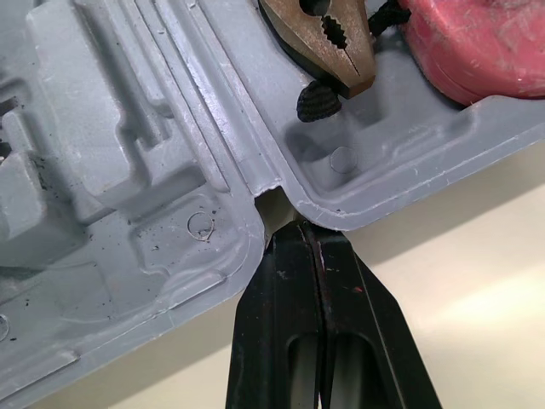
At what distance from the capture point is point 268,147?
0.087m

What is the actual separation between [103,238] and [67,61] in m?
0.055

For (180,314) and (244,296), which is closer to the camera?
(244,296)

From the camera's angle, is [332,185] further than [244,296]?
Yes

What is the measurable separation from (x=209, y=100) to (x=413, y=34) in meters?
0.058

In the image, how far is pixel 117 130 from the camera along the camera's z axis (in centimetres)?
9.4

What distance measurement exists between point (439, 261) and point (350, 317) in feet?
0.173

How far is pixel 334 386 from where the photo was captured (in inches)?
2.41

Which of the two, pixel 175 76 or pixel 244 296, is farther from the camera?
pixel 175 76

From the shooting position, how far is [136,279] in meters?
0.102

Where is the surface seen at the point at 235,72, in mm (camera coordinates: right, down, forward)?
(-11, -37, 92)

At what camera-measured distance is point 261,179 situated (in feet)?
0.282

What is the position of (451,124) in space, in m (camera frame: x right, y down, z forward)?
(0.046, -0.021, 0.086)

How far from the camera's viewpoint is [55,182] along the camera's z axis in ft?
0.332

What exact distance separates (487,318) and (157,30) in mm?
131

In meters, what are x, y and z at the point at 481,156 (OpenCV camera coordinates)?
(0.052, -0.012, 0.082)

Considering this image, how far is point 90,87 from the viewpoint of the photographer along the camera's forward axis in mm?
97

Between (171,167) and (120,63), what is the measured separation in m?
0.039

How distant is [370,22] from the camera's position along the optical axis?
0.091 metres

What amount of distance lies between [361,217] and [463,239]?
0.119 ft

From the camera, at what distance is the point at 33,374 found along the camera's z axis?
87 mm
